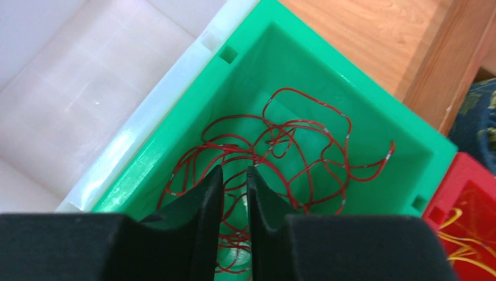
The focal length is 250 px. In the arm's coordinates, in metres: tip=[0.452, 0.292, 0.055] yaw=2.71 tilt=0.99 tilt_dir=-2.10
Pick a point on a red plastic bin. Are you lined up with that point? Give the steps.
Red plastic bin: pixel (465, 192)
Going straight down, the gripper lands at: (231, 171)
Error right in the image: about 0.119 m
Error up in the image: about -0.011 m
Image right, in the arm's axes = (cos(yaw), sin(yaw)) = (cos(2.71), sin(2.71)) = (-0.908, 0.418)
Image up, in the arm's axes = (-sin(yaw), cos(yaw)) = (-0.418, -0.908)
Move = error right * image right + error up * image up = 0.119 * (-0.908, 0.418) + (-0.011) * (-0.418, -0.908) = (-0.103, 0.060) m
New position = tip + move = (0.452, 0.292) + (-0.103, 0.060) = (0.349, 0.352) m
Distance to move = sqrt((-0.103)^2 + 0.060^2) = 0.119 m
Lined up (within 0.02 m)? 0.119 >= 0.02, so no
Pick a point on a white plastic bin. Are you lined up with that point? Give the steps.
White plastic bin: pixel (104, 58)
Going straight down, the gripper lands at: (231, 171)
Error right in the image: about -0.090 m
Error up in the image: about 0.079 m
Image right, in the arm's axes = (cos(yaw), sin(yaw)) = (cos(2.71), sin(2.71)) = (-0.908, 0.418)
Image up, in the arm's axes = (-sin(yaw), cos(yaw)) = (-0.418, -0.908)
Move = error right * image right + error up * image up = -0.090 * (-0.908, 0.418) + 0.079 * (-0.418, -0.908) = (0.049, -0.109) m
New position = tip + move = (0.452, 0.292) + (0.049, -0.109) = (0.501, 0.183) m
Distance to move = sqrt(0.049^2 + (-0.109)^2) = 0.120 m
Lined up (within 0.02 m)? 0.120 >= 0.02, so no
